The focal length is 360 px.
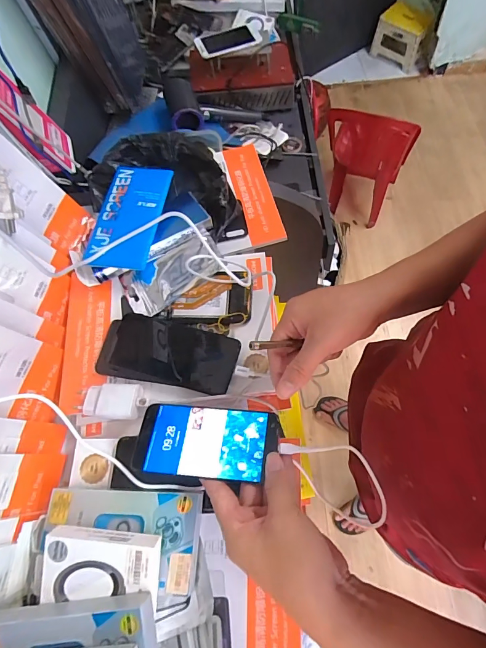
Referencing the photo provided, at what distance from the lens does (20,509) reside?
1.434 feet

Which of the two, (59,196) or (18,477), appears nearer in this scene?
(18,477)

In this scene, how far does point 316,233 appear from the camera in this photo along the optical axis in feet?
2.47

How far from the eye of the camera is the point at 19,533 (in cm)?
41.9

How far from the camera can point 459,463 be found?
0.26 metres

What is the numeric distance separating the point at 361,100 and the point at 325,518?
219.1cm

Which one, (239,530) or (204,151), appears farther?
(204,151)

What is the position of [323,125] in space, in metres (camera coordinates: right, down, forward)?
(0.432, -1.018, 1.793)

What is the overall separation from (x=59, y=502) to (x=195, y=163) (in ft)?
1.60

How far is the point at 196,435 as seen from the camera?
1.299ft

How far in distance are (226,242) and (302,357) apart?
0.891 feet

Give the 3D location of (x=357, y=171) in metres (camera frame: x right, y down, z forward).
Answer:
(0.494, -0.643, 1.452)

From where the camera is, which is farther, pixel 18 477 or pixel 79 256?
pixel 79 256

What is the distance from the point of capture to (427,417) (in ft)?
1.00

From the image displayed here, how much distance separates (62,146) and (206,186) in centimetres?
32.8

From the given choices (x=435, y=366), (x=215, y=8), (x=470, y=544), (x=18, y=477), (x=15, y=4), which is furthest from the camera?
(x=215, y=8)

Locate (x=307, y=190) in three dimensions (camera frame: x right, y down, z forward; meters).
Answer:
(0.163, -0.322, 0.847)

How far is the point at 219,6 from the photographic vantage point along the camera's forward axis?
41.92 inches

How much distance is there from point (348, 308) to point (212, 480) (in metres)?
0.22

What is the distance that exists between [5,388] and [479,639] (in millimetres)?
524

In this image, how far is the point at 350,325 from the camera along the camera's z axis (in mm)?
332

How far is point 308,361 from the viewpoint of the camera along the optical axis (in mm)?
340

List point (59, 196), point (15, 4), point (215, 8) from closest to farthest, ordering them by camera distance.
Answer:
1. point (59, 196)
2. point (15, 4)
3. point (215, 8)
